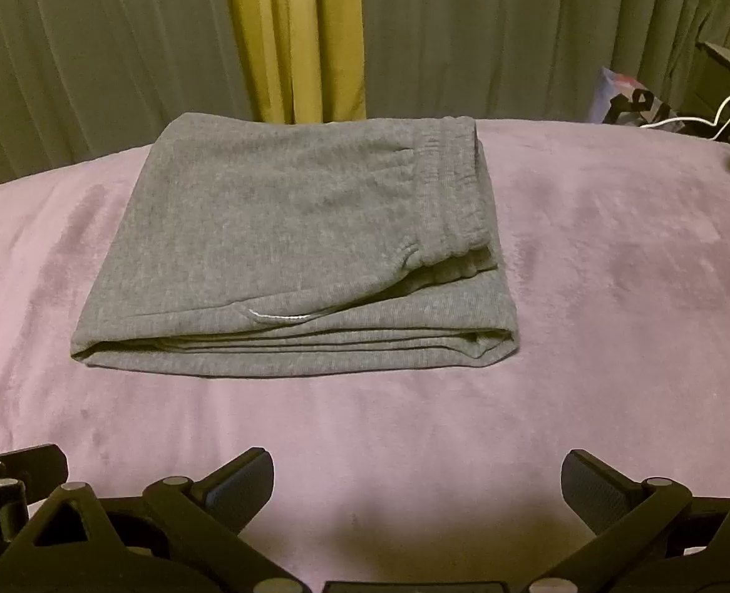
Which of these two is further from the camera: the spot at pixel x=108, y=33, the spot at pixel x=86, y=390?
Answer: spot at pixel x=108, y=33
How distant is the folded pants at pixel x=297, y=244 from the spot at pixel x=86, y=390 in millimeters? Digits only.
Answer: 202
Which one is deeper in the image, the folded pants at pixel x=297, y=244 or the spot at pixel x=221, y=457?
Answer: folded pants at pixel x=297, y=244
Of the spot at pixel x=491, y=417 and the spot at pixel x=406, y=570, which sits deeper in the scene?
Answer: spot at pixel x=491, y=417
Can you estimate how far the spot at pixel x=406, y=570 is from the spot at pixel x=221, y=457 in millimeters? Digits only.
Answer: 136
What's the distance between the spot at pixel x=131, y=44 and the spot at pixel x=681, y=104 in millimeters? Digits only.
Answer: 1506
Could you estimate how far the spot at pixel x=681, y=104 is from the camera in millimeters? Digits only.
Answer: 1036
Say the depth of the spot at pixel x=131, y=44. I need it in millimeters. Digits only.
Answer: 979
